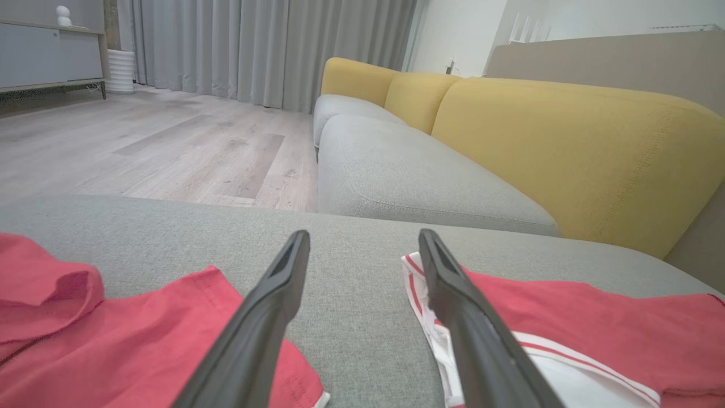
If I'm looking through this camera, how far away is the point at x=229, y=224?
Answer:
Looks like 1 foot.
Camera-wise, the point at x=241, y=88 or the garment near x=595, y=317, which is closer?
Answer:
Pretty sure it's the garment near x=595, y=317.
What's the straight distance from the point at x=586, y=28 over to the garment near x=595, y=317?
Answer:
About 6 feet.
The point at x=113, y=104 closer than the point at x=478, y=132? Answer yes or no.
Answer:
No.
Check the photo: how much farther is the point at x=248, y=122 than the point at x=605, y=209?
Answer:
Close to 6 feet.
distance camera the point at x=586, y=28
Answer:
Approximately 4 feet.
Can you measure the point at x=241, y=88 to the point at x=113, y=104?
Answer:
5 feet
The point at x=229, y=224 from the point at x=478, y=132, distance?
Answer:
It's about 4 feet.
